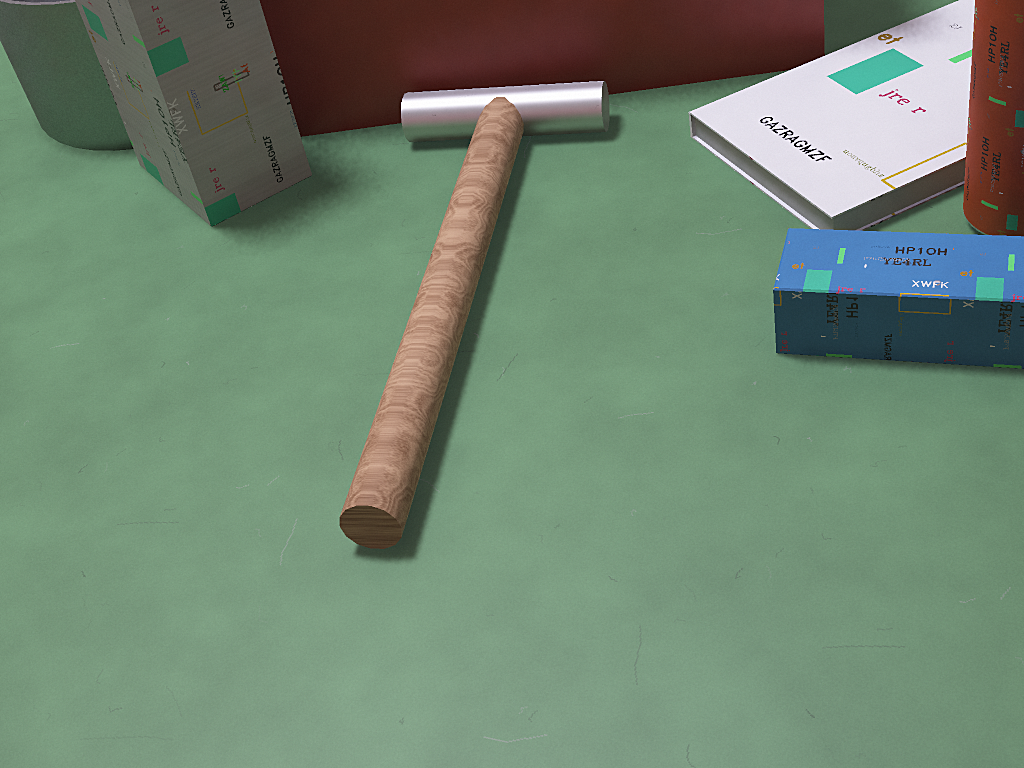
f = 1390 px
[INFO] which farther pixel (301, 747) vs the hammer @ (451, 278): The hammer @ (451, 278)
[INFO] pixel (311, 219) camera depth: 73.2 cm
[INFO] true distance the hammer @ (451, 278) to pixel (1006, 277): 23.7 cm
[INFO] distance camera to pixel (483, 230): 66.4 cm
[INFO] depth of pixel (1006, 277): 55.1 cm
